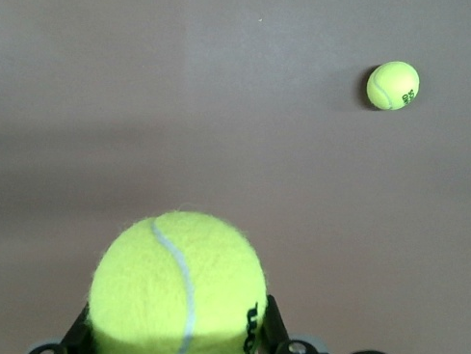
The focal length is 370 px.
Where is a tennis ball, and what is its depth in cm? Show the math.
Pixel: (177, 298)
Endpoints: (92, 330), (265, 285)
Size in the image = √((265 - 92)² + (330 - 285)²) = 179 px
Physical size ≈ 6.4 cm
Depth = focal length · physical size / size in the image = 370 · 6.4 / 179 = 13.2 cm
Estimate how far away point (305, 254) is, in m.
0.628
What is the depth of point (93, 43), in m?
0.540
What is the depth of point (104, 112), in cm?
56.4
